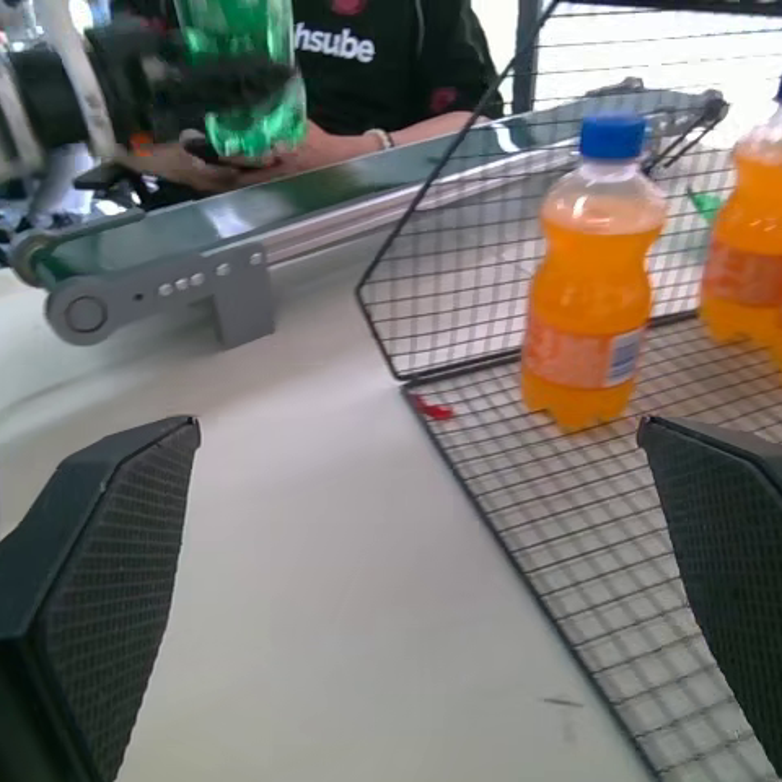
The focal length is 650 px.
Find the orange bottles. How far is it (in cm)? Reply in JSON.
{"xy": [597, 269], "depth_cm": 29.8}
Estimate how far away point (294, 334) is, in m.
0.455
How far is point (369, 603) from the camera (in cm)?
27.6
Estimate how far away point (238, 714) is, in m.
0.239
